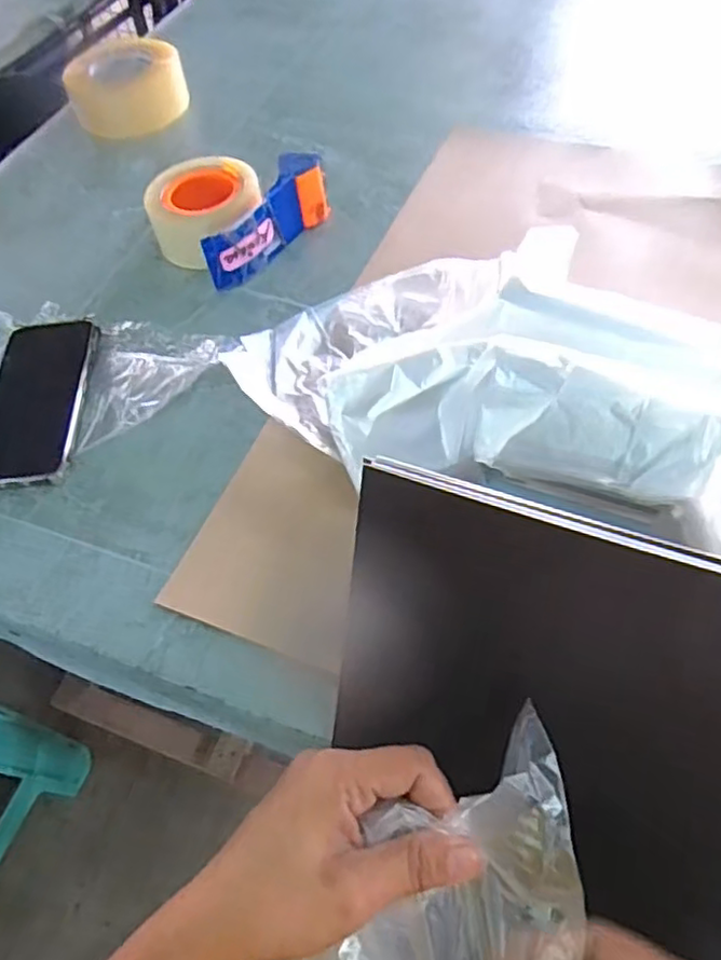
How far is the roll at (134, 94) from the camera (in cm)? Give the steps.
Edges: (63, 85), (187, 85)
Actual span ≈ 15.0 cm
Apparent span = 187 - 63 = 124 px
Focal length ≈ 700 px
Depth = focal length · actual span / apparent span = 700 · 15.0 / 124 = 84.7 cm
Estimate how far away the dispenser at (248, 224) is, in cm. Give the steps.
Edges: (143, 207), (329, 207)
Actual span ≈ 17.8 cm
Apparent span = 329 - 143 = 186 px
Depth = focal length · actual span / apparent span = 700 · 17.8 / 186 = 67.0 cm
